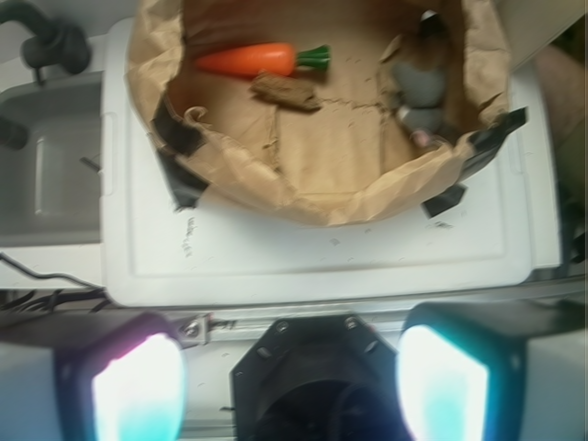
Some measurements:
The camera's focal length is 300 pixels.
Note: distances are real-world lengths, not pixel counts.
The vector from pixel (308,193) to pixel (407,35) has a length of 17.7 cm.
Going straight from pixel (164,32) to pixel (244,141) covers 11.8 cm.
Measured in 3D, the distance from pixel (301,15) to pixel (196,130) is 19.4 cm.
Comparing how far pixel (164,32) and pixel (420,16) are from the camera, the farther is pixel (420,16).
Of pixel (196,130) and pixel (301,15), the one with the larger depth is pixel (301,15).
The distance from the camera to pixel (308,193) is 27.9 cm.
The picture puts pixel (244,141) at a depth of 28.4 cm.
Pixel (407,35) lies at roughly 27.3 cm from the camera.
